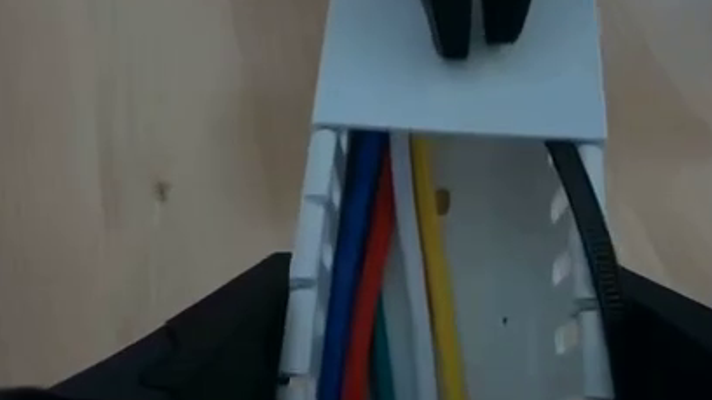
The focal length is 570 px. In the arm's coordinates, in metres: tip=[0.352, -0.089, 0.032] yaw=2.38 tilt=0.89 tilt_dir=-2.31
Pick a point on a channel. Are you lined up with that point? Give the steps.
Channel: pixel (510, 365)
Where the gripper would land if it went straight down: (430, 310)
Offset right in the image ≈ 0.017 m
Offset up in the image ≈ -0.010 m
Image right, in the arm's axes = (cos(yaw), sin(yaw)) = (cos(2.38), sin(2.38)) = (-0.724, 0.690)
Image up, in the arm's axes = (-sin(yaw), cos(yaw)) = (-0.690, -0.724)
Move = offset right * image right + offset up * image up = 0.017 * (-0.724, 0.690) + (-0.010) * (-0.690, -0.724) = (-0.005, 0.019) m
Goal = tip + move = (0.352, -0.089) + (-0.005, 0.019) = (0.347, -0.070) m
Distance to move = sqrt((-0.005)^2 + 0.019^2) = 0.01965 m
Lined up (within 0.02 m)? 0.01965 < 0.02, so yes
